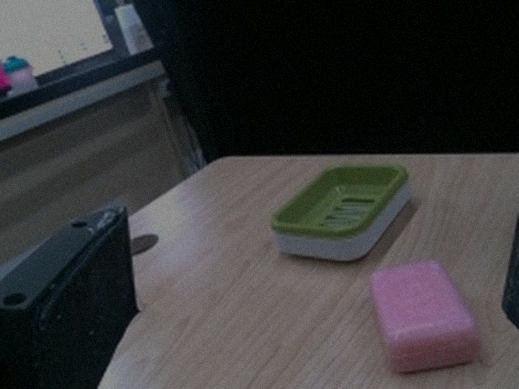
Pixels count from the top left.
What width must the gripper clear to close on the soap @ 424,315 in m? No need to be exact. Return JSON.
{"estimate_m": 0.05}

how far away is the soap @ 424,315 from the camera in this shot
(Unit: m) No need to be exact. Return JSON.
{"estimate_m": 0.28}

